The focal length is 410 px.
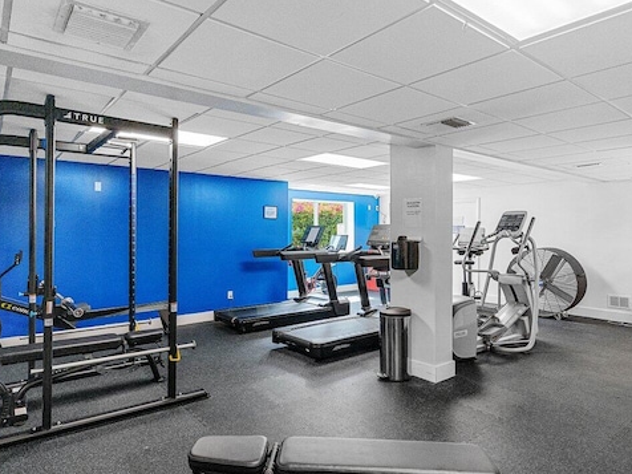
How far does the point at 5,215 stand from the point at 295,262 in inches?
173

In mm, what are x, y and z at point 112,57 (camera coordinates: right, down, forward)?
(-1097, -963, 2149)

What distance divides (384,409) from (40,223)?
15.5 ft

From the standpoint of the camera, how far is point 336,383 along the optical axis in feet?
13.4

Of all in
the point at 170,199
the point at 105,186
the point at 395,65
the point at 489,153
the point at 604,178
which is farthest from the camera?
the point at 604,178

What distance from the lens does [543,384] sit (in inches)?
163

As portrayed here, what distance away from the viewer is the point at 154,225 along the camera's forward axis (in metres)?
6.22

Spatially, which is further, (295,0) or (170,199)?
(170,199)

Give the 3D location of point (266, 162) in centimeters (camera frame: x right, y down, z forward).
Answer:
(-69, -102, 559)

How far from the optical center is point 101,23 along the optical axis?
1.79m

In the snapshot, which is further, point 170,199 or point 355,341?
point 355,341

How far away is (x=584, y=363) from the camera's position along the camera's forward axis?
4831mm

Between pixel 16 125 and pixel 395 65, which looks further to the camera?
pixel 16 125

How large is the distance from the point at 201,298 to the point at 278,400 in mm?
3447

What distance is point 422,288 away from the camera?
165 inches

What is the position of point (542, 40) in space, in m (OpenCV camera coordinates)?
(1.08, -0.94, 2.01)

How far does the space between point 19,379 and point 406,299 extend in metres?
4.04

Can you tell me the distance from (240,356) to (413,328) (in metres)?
2.06

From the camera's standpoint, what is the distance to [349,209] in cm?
1048

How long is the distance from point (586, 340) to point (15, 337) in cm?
758

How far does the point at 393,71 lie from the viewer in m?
2.37

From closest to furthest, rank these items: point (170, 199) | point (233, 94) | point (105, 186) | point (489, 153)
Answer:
1. point (233, 94)
2. point (170, 199)
3. point (489, 153)
4. point (105, 186)

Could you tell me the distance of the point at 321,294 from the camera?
911 cm
